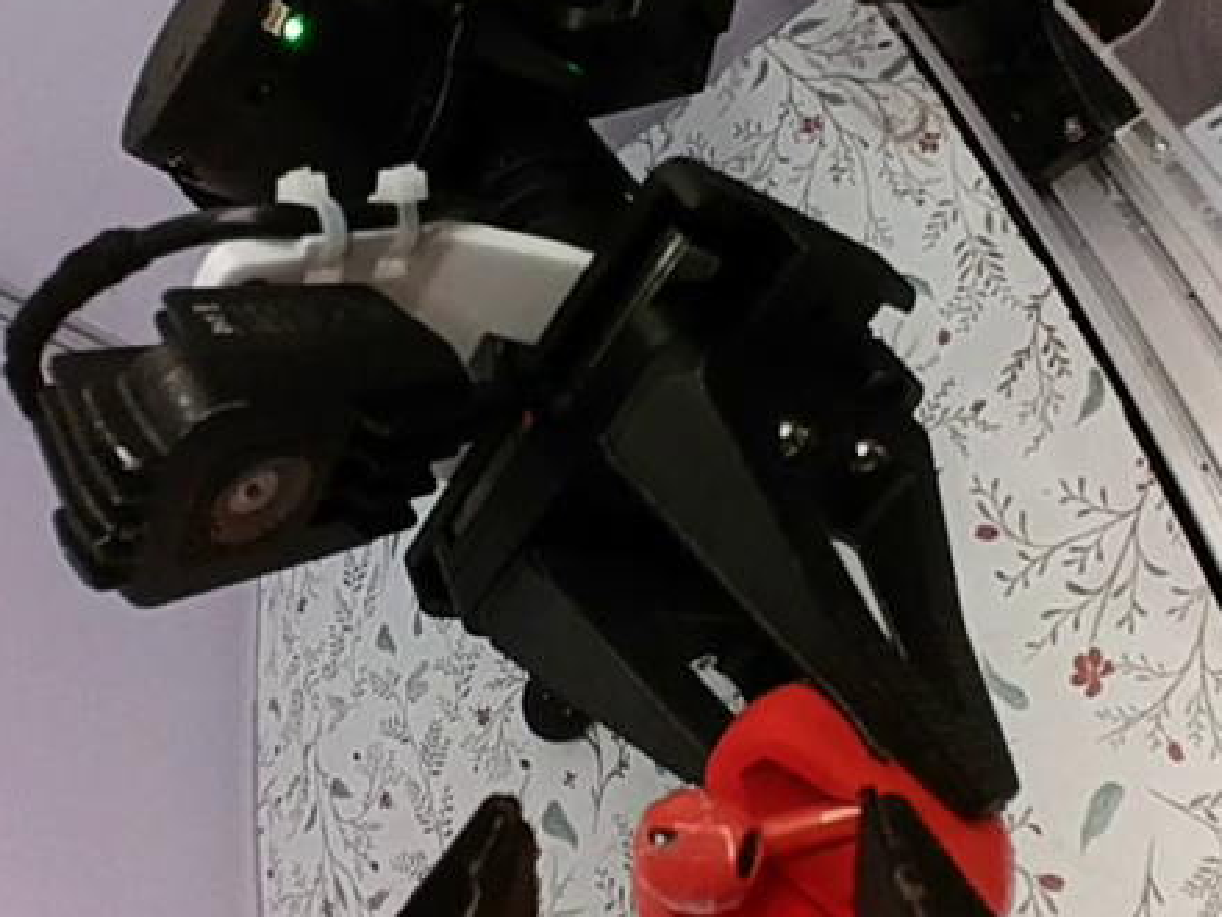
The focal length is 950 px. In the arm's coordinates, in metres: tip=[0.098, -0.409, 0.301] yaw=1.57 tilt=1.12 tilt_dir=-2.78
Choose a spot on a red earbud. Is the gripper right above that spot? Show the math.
Red earbud: pixel (704, 851)
Going straight down, the gripper lands at: (817, 839)
Gap right in the picture ~ -0.011 m
Gap up in the picture ~ -0.001 m
Picture right, in the arm's axes = (cos(yaw), sin(yaw)) = (cos(1.57), sin(1.57)) = (0.001, 1.000)
Picture up, in the arm's axes = (-sin(yaw), cos(yaw)) = (-1.000, 0.001)
Move = gap right * picture right + gap up * picture up = -0.011 * (0.001, 1.000) + (-0.001) * (-1.000, 0.001) = (0.001, -0.011) m
New position = tip + move = (0.098, -0.409) + (0.001, -0.011) = (0.099, -0.420) m
Distance to move = sqrt(0.001**2 + (-0.011)**2) = 0.011 m
Lined up (within 0.02 m)? 0.011 < 0.02, so yes
